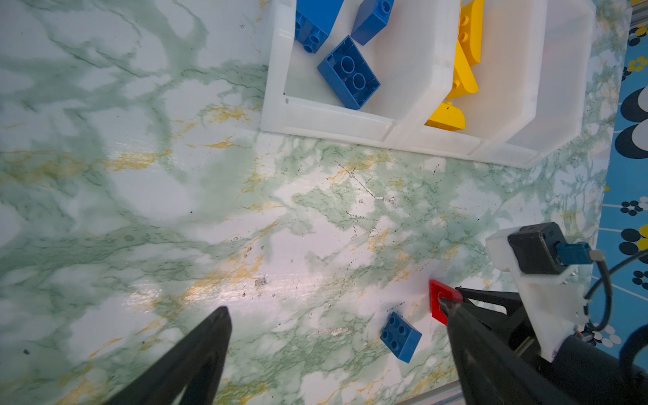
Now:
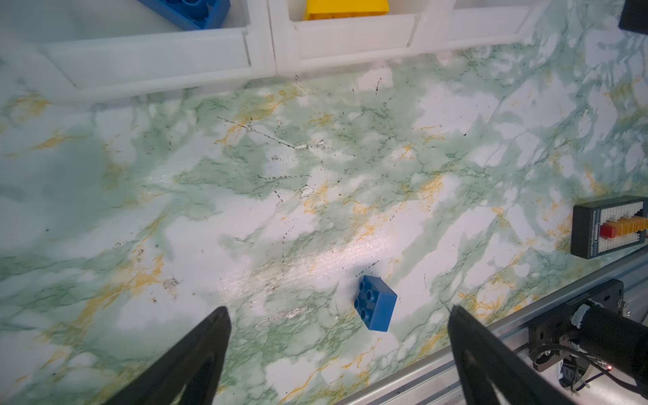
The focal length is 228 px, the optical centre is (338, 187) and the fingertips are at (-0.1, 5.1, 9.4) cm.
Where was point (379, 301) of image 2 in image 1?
[409, 335]
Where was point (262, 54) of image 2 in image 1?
[394, 137]
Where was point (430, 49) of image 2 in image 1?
[477, 159]
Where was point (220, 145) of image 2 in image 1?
[330, 181]
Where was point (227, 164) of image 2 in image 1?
[330, 197]
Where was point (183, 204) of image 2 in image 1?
[291, 219]
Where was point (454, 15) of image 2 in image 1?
[503, 146]
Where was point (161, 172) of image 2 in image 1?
[285, 190]
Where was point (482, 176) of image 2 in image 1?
[482, 253]
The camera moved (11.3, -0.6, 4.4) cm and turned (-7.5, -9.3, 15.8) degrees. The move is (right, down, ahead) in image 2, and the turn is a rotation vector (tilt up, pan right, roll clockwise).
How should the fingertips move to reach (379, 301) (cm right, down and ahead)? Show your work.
Same point in image 1: (409, 335)
Lens distortion: small
Corrected for the turn = (409, 335) rotated by (7.5, 9.3, -15.8) degrees = (480, 276)
Disparity in x = 480 - 379 = 101 px
Pixels from centre = 480 - 338 = 142 px
Depth = (focal length × move right - pixels from centre × move ahead) / disparity = (228 × 11.3 - 142 × 4.4) / 101 = (2576.4 - 624.8) / 101 = 1951.6 / 101 = 19.3 cm
Right of the camera ≈ 3.5 cm
Down from the camera ≈ 9.1 cm
From the fingertips = (right, down, depth) - fingertips = (3.5, 9.1, 19.3) - (-0.1, 5.1, 9.4) = (3.6, 4.0, 9.9) cm
Between the fingers? no
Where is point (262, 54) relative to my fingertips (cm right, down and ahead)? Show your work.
Same point in image 1: (394, 137)
Lens distortion: small
Corrected for the turn = (394, 137) rotated by (7.5, 9.3, -15.8) degrees = (416, 81)
Disparity in x = 416 - 262 = 154 px
Pixels from centre = 416 - 338 = 78 px
Depth = (focal length × move right - pixels from centre × move ahead) / disparity = (228 × 11.3 - 78 × 4.4) / 154 = (2576.4 - 343.2) / 154 = 2233.2 / 154 = 14.5 cm
Right of the camera ≈ -4.9 cm
Down from the camera ≈ -7.9 cm
From the fingertips = (right, down, depth) - fingertips = (-4.9, -7.9, 14.5) - (-0.1, 5.1, 9.4) = (-4.8, -13.0, 5.1) cm
Between the fingers? no
